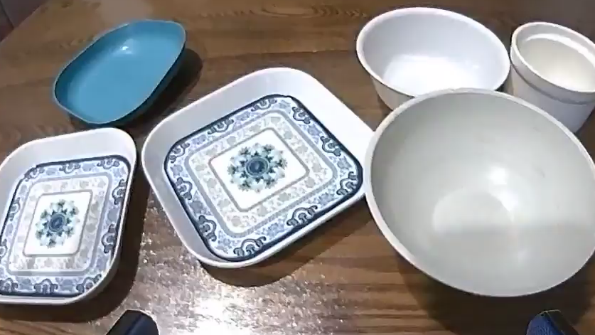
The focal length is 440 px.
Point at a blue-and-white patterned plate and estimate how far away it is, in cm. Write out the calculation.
Pixel: (266, 170)
Edge pixels: (188, 215), (332, 135)
Span in pixels = sqrt((332 - 188)**2 + (215 - 135)**2) = 165 px
Real span ~ 11.5 cm
Depth = focal length * real span / span in pixels = 440 * 11.5 / 165 = 30.7 cm
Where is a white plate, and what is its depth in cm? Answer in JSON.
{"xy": [45, 240], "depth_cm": 26.3}
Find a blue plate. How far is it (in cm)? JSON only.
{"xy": [124, 70], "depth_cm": 37.1}
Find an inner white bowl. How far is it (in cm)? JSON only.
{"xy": [483, 192], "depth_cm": 27.3}
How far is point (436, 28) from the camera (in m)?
0.34
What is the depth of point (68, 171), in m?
0.30
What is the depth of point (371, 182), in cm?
22.5
